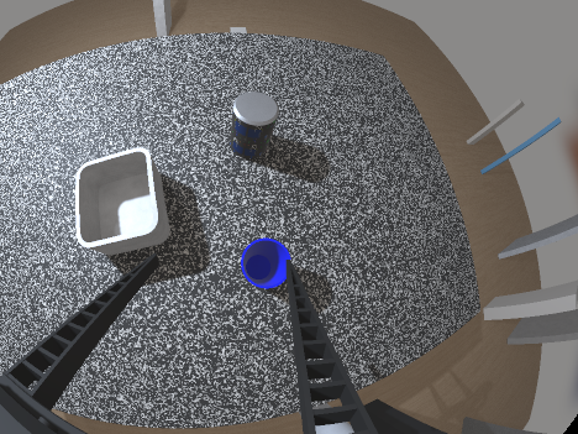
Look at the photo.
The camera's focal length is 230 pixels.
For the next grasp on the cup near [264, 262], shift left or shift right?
right

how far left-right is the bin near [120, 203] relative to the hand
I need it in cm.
23 centimetres to the left

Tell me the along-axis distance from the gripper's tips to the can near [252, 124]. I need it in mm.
approximately 235 millimetres

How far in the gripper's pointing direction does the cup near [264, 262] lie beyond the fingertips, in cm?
approximately 22 centimetres

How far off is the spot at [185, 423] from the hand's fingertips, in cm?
approximately 37 centimetres

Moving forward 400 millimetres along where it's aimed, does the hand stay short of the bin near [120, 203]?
no

